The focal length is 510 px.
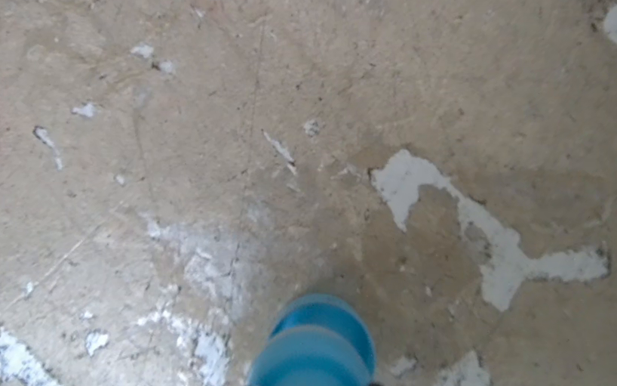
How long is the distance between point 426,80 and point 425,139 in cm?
1.4

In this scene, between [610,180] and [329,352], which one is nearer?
[329,352]

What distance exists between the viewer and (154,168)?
0.128m

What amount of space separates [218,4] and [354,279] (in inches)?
2.87

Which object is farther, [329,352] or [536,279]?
[536,279]

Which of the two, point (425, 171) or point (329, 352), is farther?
point (425, 171)

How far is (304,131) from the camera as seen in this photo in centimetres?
12.7

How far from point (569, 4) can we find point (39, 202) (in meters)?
0.141

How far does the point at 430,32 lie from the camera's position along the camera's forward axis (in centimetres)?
12.5

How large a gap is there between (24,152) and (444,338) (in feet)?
0.374

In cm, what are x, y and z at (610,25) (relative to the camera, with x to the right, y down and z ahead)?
(7.6, -4.0, 12.6)

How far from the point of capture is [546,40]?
0.126m

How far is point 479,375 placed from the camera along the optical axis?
0.441ft

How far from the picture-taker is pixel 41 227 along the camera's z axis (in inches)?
5.09

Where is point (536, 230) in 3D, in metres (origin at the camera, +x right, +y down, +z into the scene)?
(0.057, 0.008, 0.131)

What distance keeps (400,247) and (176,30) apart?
76mm

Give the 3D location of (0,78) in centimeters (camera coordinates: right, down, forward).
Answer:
(-7.8, -2.7, 12.5)

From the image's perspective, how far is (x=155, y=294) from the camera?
5.17 inches

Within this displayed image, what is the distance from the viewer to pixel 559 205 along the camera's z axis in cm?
13.0

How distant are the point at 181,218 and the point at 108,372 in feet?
0.132

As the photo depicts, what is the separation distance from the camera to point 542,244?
5.16 inches
